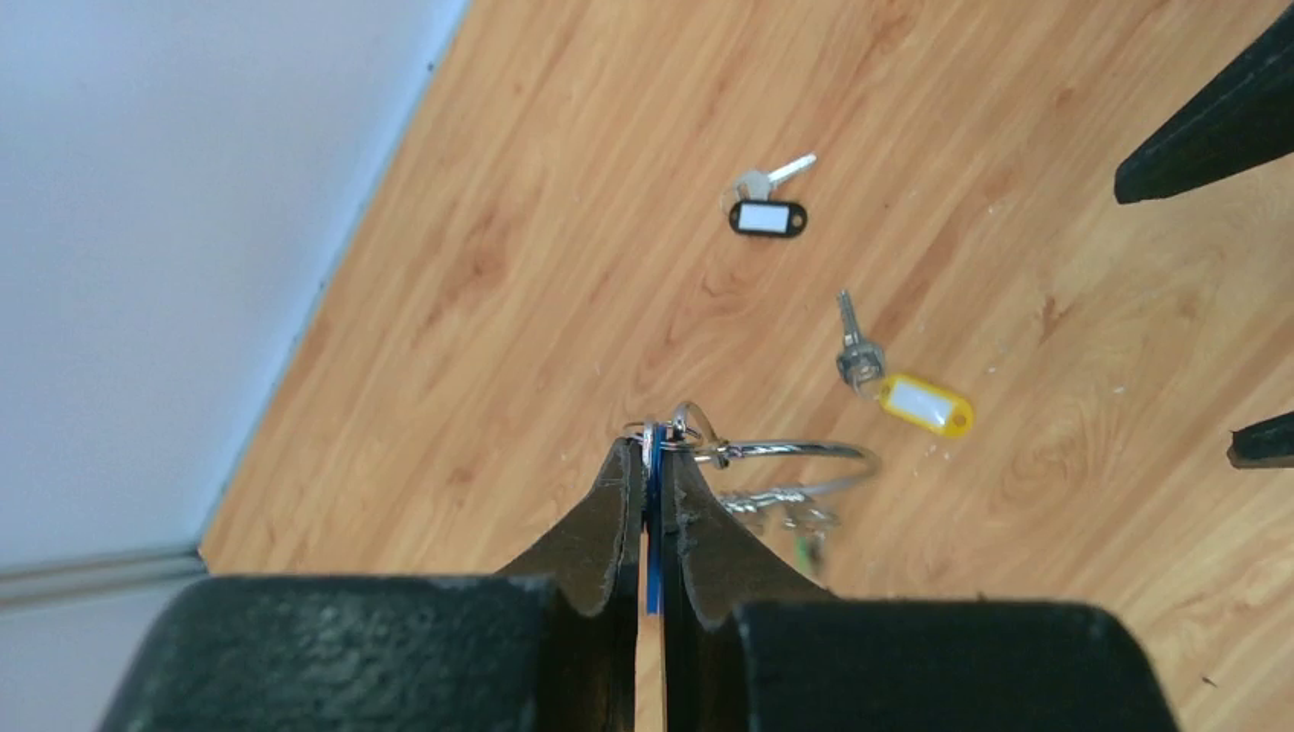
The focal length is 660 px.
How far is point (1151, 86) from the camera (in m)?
0.31
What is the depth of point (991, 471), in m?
0.33
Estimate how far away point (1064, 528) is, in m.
0.31
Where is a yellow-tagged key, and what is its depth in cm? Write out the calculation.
Position in the image: (919, 403)
Edges: (880, 387), (971, 423)
Apparent span = √((971 - 880)² + (423 - 387)²) = 98 px
True span ≈ 4.7 cm
Depth = focal length × true span / apparent span = 660 × 4.7 / 98 = 31.7 cm
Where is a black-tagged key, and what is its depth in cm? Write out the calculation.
Position in the image: (757, 217)
Edges: (728, 217), (806, 220)
Apparent span = √((806 - 728)² + (220 - 217)²) = 78 px
True span ≈ 4.7 cm
Depth = focal length × true span / apparent span = 660 × 4.7 / 78 = 39.8 cm
